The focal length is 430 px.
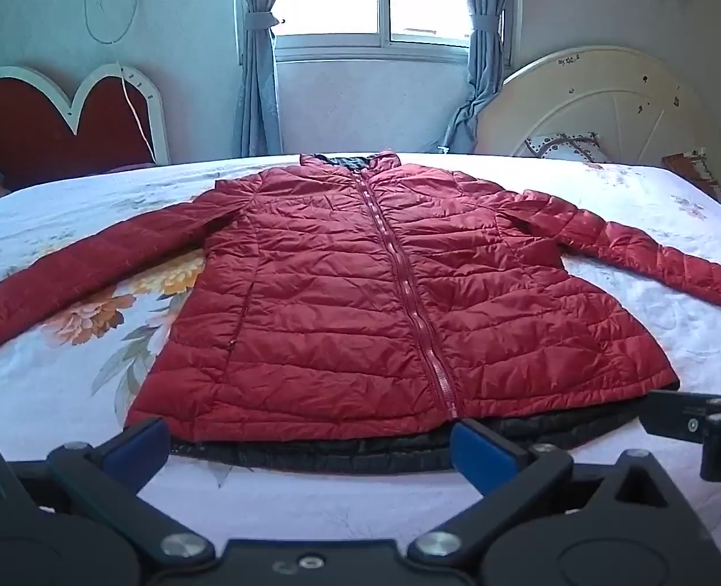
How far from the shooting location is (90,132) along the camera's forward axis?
1.402 meters

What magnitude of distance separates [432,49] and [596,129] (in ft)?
2.739

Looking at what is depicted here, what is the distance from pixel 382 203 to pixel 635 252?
1.293 feet

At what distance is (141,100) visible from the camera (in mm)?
1398

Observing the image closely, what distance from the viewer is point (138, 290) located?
0.434 metres

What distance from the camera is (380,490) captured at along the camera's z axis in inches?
10.16

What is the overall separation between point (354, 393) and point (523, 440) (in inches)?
5.08

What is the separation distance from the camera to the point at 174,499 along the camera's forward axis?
9.31 inches

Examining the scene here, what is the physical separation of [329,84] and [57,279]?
4.643ft

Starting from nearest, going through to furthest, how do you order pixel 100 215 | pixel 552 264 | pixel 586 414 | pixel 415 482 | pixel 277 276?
pixel 415 482, pixel 586 414, pixel 277 276, pixel 552 264, pixel 100 215

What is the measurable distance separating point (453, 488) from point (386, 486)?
45 millimetres

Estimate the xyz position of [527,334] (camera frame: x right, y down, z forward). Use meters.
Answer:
(0.150, 0.035, 0.369)

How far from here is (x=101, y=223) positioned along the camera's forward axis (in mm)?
593

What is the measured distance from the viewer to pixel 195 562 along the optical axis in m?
0.050

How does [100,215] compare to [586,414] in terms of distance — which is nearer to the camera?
[586,414]

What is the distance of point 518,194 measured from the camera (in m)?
0.695

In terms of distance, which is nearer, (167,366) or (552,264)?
(167,366)

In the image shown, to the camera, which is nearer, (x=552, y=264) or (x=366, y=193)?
(x=552, y=264)

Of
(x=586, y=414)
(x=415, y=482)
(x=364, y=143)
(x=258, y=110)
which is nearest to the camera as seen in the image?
(x=415, y=482)

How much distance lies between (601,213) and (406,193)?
37.8 cm

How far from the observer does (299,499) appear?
9.87 inches

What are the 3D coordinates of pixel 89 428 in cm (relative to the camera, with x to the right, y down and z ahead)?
(-20.7, 10.3, 27.5)

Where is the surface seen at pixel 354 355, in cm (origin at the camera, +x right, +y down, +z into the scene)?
(-0.5, 4.9, 33.8)
